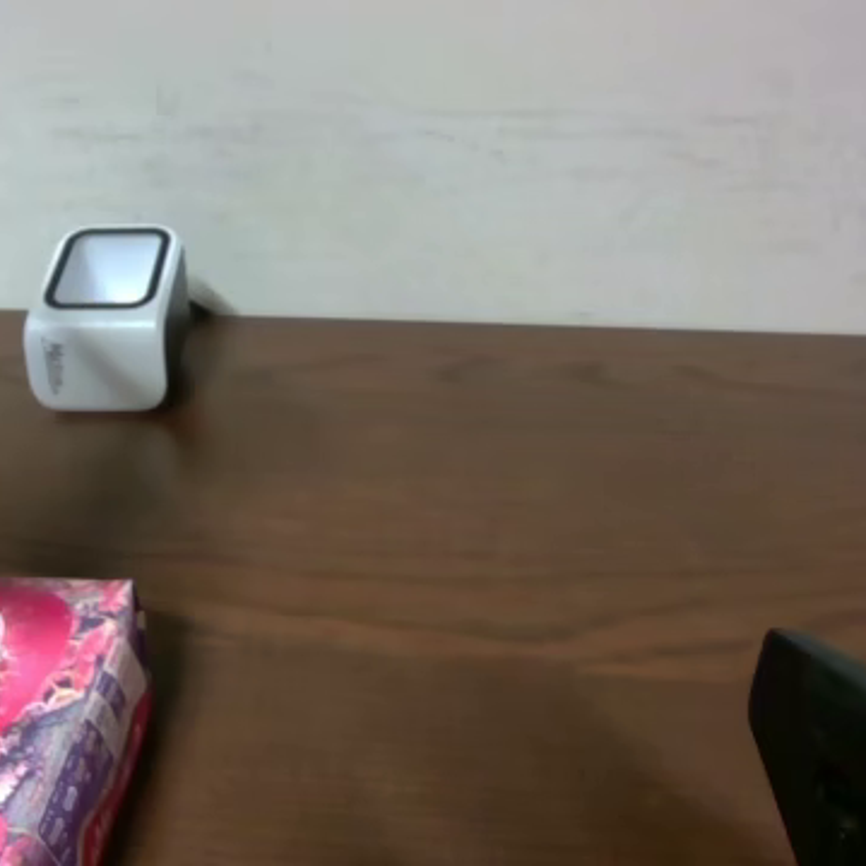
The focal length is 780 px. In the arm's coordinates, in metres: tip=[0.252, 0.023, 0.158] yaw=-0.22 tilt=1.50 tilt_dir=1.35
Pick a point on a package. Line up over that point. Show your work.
Package: pixel (42, 638)
Spot straight below the gripper: below the picture
Offset right in the picture ≈ -0.101 m
Offset up in the picture ≈ 0.120 m
Picture right, in the arm's axes = (cos(yaw), sin(yaw)) = (cos(-0.22), sin(-0.22)) = (0.976, -0.218)
Picture up, in the arm's axes = (-sin(yaw), cos(yaw)) = (0.218, 0.976)
Move = offset right × picture right + offset up × picture up = -0.101 × (0.976, -0.218) + 0.120 × (0.218, 0.976) = (-0.072, 0.139) m
New position = tip + move = (0.252, 0.023) + (-0.072, 0.139) = (0.180, 0.162) m
Length of the move = √((-0.072)² + 0.139²) = 0.157 m
Already lined up (within 0.02 m)? 0.157 ≥ 0.02, so no
